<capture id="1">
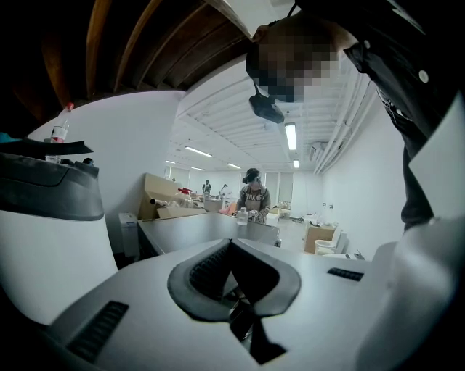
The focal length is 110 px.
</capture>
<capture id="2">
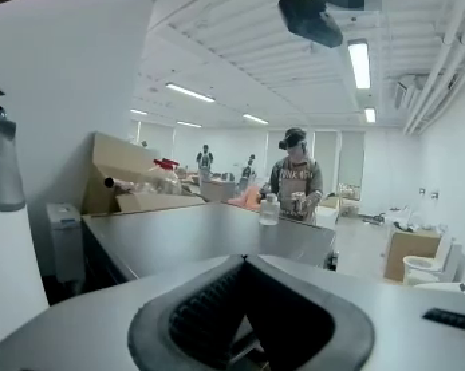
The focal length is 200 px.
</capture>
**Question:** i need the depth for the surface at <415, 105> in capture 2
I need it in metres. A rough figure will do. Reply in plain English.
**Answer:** From where the picture was taken, the surface at <415, 105> in capture 2 is about 2.5 m away.

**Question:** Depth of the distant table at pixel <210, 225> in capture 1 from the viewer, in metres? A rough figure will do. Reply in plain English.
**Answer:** The distant table at pixel <210, 225> in capture 1 appears at a camera distance of 0.6 m.

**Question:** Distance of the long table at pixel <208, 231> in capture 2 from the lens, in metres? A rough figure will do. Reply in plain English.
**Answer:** The camera is separated from the long table at pixel <208, 231> in capture 2 by 0.6 m.

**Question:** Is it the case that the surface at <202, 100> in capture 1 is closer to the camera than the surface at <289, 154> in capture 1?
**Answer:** yep

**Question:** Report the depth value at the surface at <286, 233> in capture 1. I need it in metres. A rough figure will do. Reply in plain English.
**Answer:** The distance between the lens and the surface at <286, 233> in capture 1 is 3.3 m.

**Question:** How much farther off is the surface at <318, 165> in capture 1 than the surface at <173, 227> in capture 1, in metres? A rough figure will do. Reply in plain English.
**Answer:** Compared with the surface at <173, 227> in capture 1, the surface at <318, 165> in capture 1 is farther from the lens by 2.9 m.

